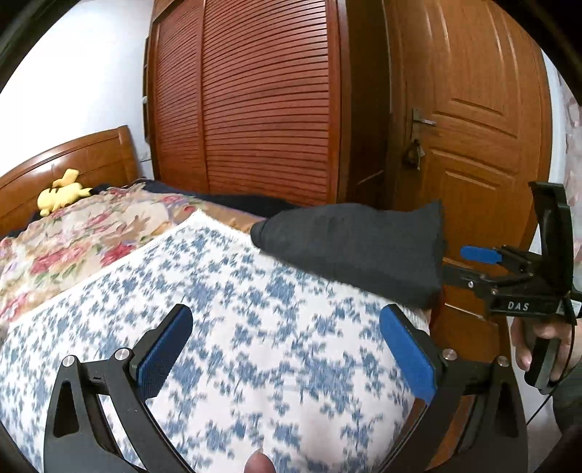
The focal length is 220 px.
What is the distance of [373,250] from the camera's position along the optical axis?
0.391 meters

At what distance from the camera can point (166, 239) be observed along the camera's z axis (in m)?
0.625

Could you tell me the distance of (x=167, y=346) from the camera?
8.1 centimetres

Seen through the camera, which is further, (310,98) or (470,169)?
(470,169)

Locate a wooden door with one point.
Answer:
(474, 146)

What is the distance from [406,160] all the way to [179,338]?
1100 mm

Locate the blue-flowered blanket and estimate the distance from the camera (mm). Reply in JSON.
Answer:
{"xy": [254, 345], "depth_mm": 333}

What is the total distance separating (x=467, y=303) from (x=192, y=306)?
4.984 ft

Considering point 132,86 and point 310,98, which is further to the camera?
point 132,86

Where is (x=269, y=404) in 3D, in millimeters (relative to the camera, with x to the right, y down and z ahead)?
(-21, 209, 241)

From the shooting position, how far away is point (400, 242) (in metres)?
0.382

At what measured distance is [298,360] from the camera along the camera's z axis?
300 millimetres

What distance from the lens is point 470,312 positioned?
104.9 cm

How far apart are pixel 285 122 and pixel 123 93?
1664 mm

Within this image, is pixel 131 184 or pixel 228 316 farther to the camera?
pixel 131 184

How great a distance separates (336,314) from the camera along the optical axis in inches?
14.07

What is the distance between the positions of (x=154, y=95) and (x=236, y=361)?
1.661 m

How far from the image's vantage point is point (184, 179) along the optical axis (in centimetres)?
117.8

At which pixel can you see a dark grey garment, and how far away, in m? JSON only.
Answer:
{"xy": [357, 247], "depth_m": 0.408}

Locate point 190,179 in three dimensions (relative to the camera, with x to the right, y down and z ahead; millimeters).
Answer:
(-528, -369, 1132)
